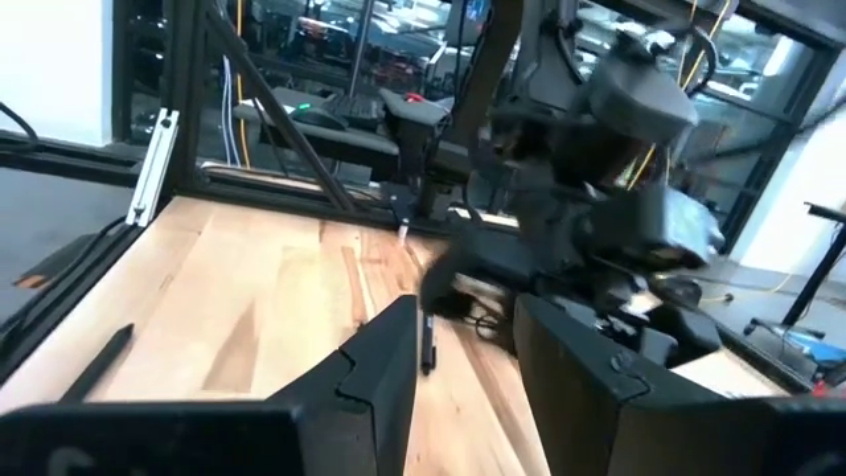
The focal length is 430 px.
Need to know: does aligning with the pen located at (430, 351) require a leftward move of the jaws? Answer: yes
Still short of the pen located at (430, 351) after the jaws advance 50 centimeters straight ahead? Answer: no
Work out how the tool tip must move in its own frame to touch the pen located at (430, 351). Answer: left: 1.2 centimeters, down: 17.2 centimeters, forward: 22.6 centimeters
